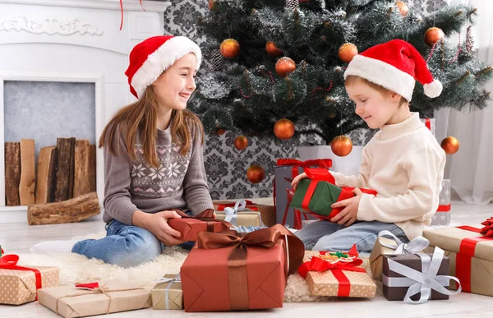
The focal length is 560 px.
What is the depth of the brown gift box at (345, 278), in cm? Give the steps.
Edge pixels: (304, 278), (374, 280)
Physical size: about 17.9 cm
Size in the image = sqrt((374 - 304)^2 + (280 - 278)^2) = 70 px
Distance = focal length * physical size / size in the image = 560 * 17.9 / 70 = 143.2 cm
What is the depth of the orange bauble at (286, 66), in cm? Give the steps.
Edge pixels: (274, 66), (296, 66)
Physical size: about 9.7 cm
Size in the image = 296 - 274 = 22 px
Distance = focal length * physical size / size in the image = 560 * 9.7 / 22 = 246.9 cm
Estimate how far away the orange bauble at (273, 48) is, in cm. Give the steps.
Edge pixels: (266, 41), (280, 55)
Physical size: about 9.7 cm
Size in the image = sqrt((280 - 266)^2 + (55 - 41)^2) = 20 px
Distance = focal length * physical size / size in the image = 560 * 9.7 / 20 = 271.6 cm
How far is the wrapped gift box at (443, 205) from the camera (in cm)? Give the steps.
Edge pixels: (449, 179), (437, 225)
Physical size: about 23.6 cm
Size in the image = sqrt((449 - 437)^2 + (225 - 179)^2) = 48 px
Distance = focal length * physical size / size in the image = 560 * 23.6 / 48 = 275.3 cm
